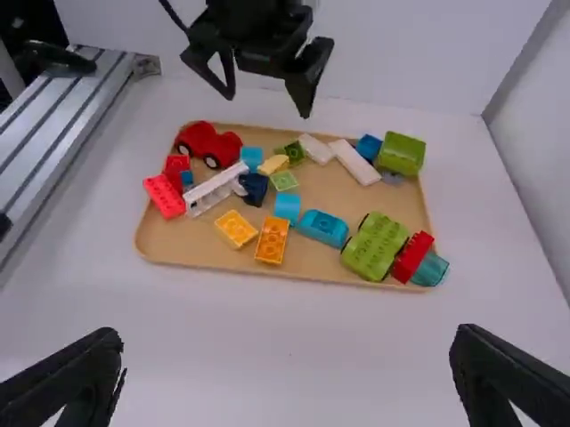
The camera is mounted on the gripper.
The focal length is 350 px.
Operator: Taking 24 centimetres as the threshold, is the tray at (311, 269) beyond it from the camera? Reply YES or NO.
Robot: YES
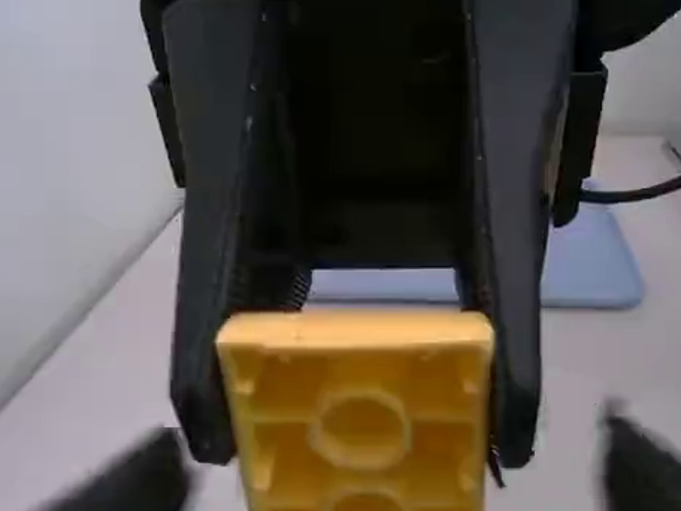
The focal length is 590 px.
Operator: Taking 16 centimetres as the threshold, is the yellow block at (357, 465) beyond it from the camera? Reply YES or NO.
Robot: NO
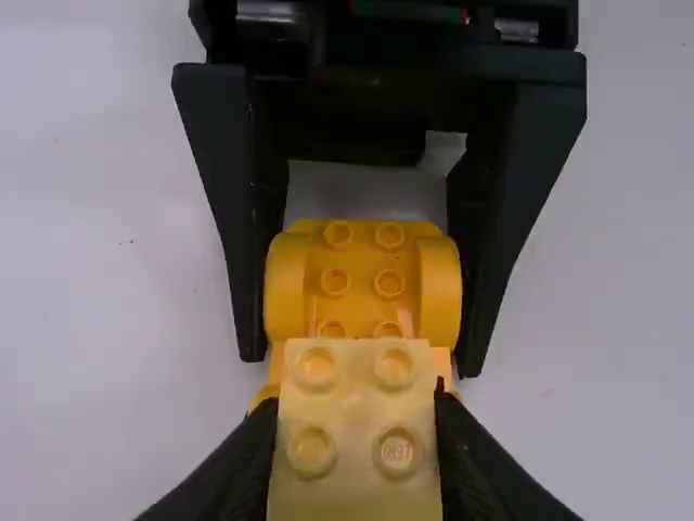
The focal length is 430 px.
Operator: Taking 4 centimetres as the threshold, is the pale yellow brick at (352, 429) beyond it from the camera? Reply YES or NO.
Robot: YES
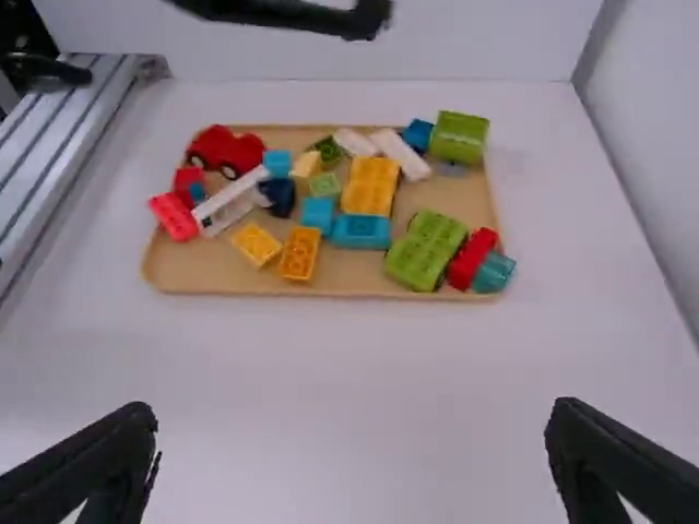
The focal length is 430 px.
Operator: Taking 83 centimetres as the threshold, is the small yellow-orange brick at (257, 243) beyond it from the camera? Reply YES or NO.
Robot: NO
